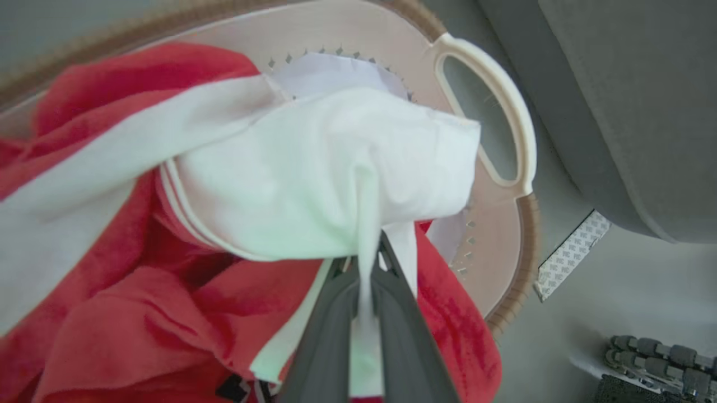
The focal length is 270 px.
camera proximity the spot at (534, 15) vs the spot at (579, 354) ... spot at (534, 15)
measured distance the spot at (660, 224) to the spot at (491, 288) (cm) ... 25
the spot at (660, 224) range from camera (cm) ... 27
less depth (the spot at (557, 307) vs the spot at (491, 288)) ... spot at (491, 288)
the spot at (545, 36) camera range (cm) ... 27
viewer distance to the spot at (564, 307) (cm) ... 37
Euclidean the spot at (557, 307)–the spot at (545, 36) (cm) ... 34
